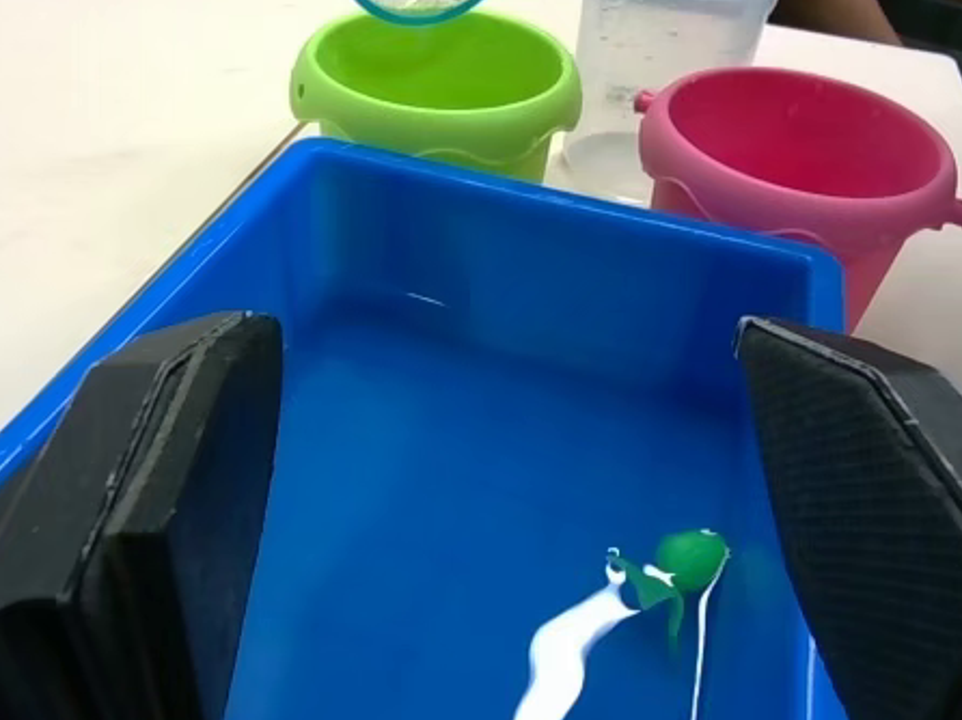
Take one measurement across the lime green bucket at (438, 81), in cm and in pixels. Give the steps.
True span ≈ 10.6 cm
Opposite edges: (302, 52), (578, 112)
Span in the image = √((578 - 302)² + (112 - 52)²) = 282 px
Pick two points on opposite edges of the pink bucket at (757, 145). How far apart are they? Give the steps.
True span ≈ 10.0 cm
Opposite edges: (666, 89), (907, 236)
Span in the image = √((907 - 666)² + (236 - 89)²) = 282 px
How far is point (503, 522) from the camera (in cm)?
25.7
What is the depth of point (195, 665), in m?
0.064
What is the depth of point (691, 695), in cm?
21.6
